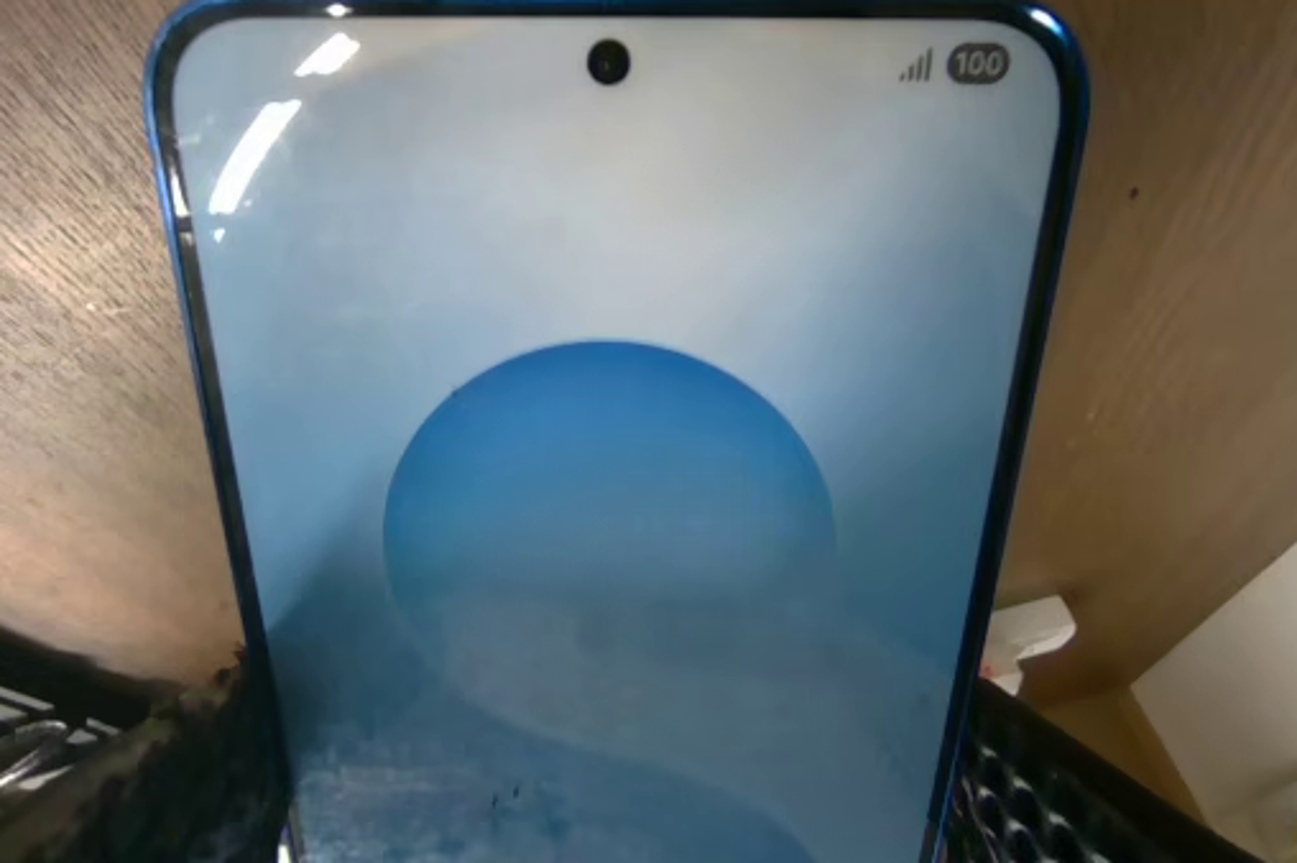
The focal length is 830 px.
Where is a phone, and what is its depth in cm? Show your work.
Position in the image: (614, 241)
Edges: (207, 433), (1019, 439)
Span in the image = √((1019 − 207)² + (439 − 433)²) = 812 px
Real span ≈ 7.6 cm
Depth = focal length × real span / span in the image = 830 × 7.6 / 812 = 7.8 cm
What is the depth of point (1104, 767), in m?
0.072
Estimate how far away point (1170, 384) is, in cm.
38.2
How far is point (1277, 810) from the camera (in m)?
0.714
